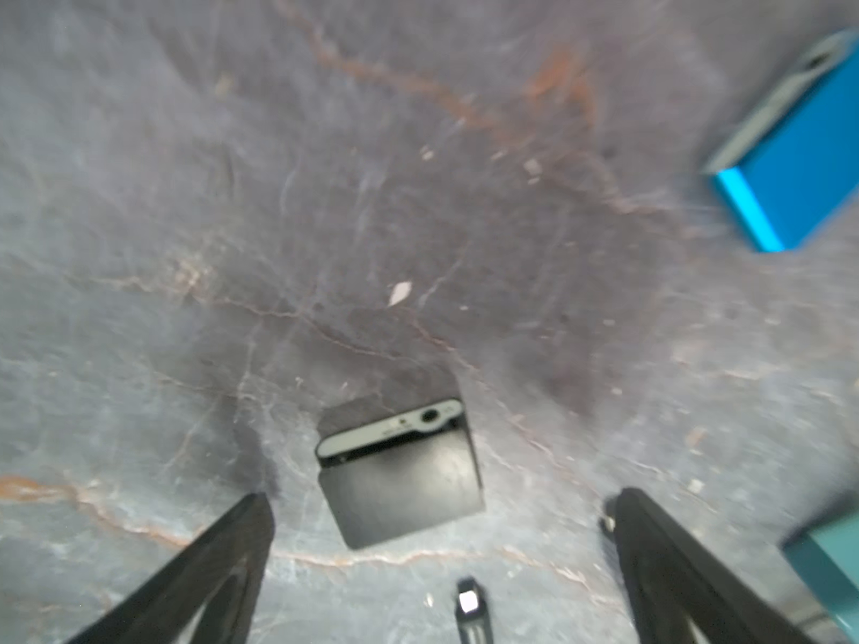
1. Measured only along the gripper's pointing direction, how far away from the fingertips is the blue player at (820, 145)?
Approx. 2.8 centimetres.
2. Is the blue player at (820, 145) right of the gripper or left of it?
Right.
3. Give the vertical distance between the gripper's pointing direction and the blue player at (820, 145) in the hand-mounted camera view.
Up 8.3 centimetres.
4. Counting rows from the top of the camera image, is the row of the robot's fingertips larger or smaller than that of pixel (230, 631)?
Smaller.
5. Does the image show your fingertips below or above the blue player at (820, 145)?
Below.
